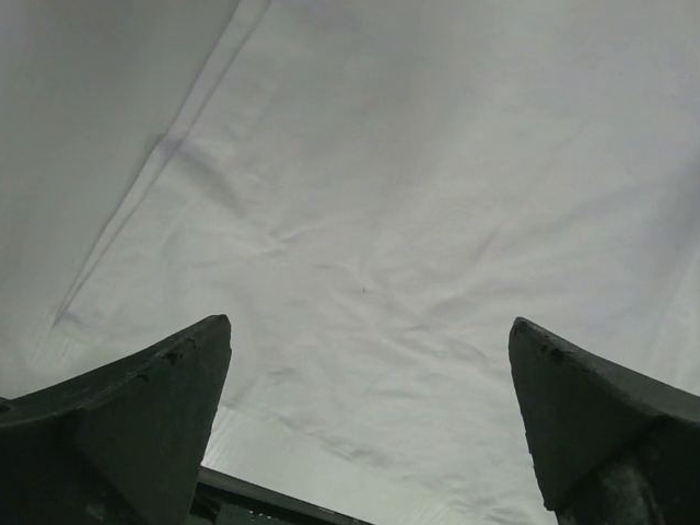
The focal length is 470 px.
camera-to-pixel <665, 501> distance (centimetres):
6.6
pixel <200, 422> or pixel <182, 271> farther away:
pixel <182, 271>
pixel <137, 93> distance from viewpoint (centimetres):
22.1
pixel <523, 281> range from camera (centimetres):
27.4
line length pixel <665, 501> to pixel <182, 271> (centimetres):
23.9
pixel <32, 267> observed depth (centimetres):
25.4
